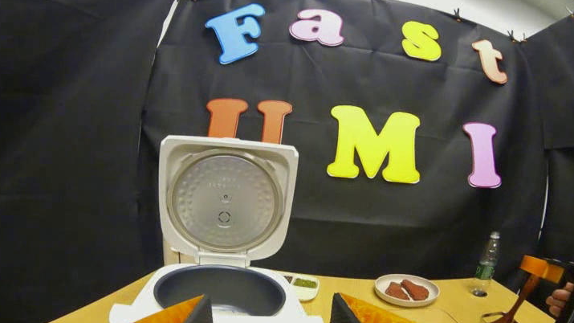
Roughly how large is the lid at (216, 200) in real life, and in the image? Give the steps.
Physical span ≈ 22.3 cm
Edge pixels: (159, 196), (291, 206)
Span in the image = √((291 - 159)² + (206 - 196)²) = 132 px
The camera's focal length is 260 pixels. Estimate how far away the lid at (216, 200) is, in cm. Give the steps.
Distance = focal length · physical span / span in the image = 260 · 22.3 / 132 = 43.9 cm
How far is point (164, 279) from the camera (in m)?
0.33
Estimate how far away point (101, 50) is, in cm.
60.2
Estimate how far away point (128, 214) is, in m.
0.82
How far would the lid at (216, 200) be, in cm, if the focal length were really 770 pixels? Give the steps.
Distance = focal length · physical span / span in the image = 770 · 22.3 / 132 = 130.1 cm
